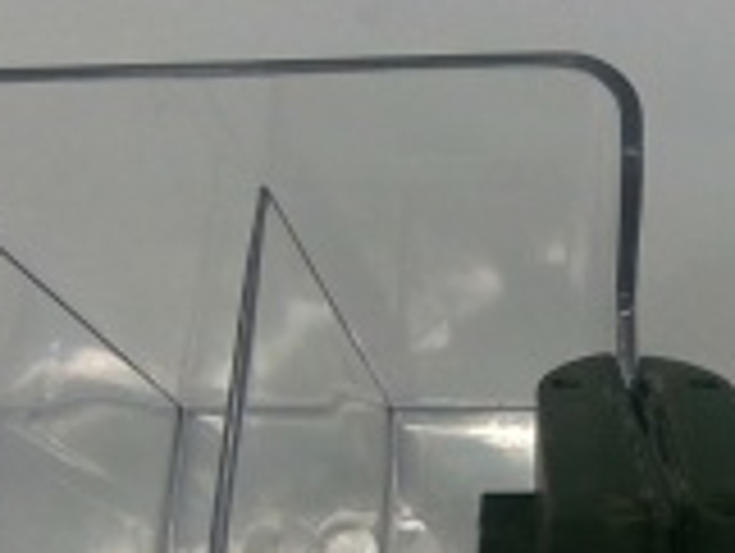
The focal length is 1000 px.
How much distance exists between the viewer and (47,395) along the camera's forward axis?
21.2cm

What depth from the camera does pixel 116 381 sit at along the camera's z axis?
0.689 feet

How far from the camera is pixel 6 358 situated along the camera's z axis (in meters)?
0.217

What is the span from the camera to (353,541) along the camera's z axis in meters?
0.187

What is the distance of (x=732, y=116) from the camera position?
0.197 m

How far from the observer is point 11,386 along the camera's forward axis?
215mm

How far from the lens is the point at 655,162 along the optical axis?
19.8 centimetres

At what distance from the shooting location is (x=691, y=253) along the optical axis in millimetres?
189

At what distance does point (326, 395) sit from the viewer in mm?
201
